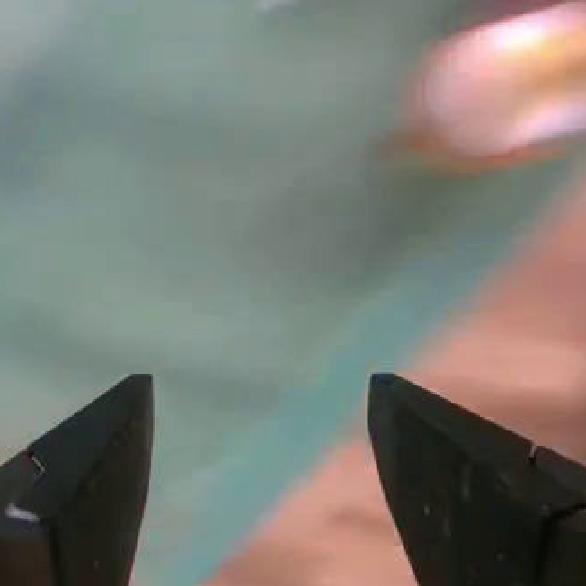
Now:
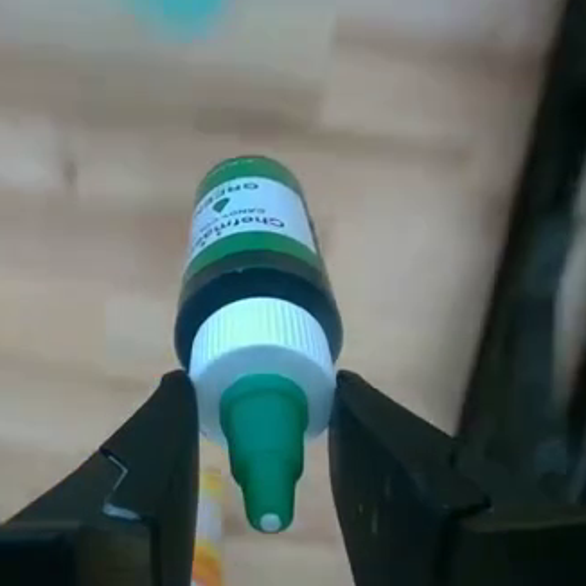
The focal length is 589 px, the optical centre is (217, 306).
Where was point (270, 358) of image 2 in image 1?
moved
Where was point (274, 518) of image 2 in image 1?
moved
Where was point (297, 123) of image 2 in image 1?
[285, 583]
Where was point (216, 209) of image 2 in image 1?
out of view
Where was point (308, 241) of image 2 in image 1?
out of view
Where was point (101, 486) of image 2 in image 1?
on the gripper
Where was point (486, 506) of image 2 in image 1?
on the gripper
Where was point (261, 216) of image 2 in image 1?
out of view
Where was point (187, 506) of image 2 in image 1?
on the gripper
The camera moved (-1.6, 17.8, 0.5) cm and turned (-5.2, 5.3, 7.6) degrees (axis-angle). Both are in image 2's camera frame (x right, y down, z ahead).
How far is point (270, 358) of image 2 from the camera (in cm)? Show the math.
In image 1: it moved, so can't triangulate
Depth ≈ 9.9 cm
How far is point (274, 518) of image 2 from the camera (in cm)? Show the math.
In image 1: it moved, so can't triangulate
Depth ≈ 8.7 cm
